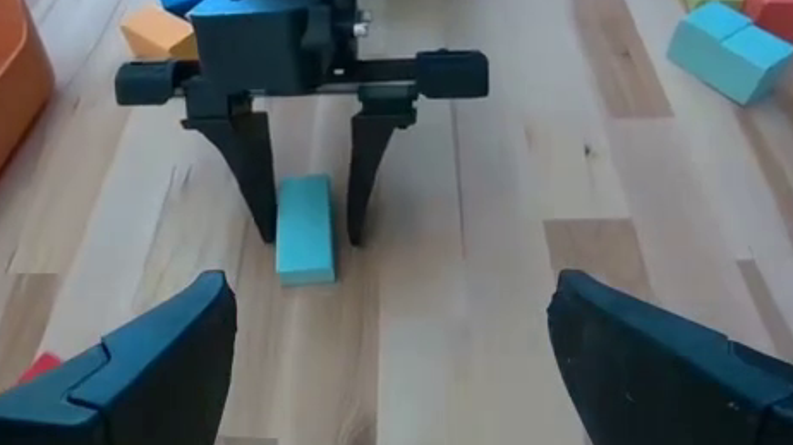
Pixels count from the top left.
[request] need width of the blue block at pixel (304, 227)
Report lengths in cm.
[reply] 3.1 cm
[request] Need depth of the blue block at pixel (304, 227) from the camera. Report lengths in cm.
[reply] 29.8 cm
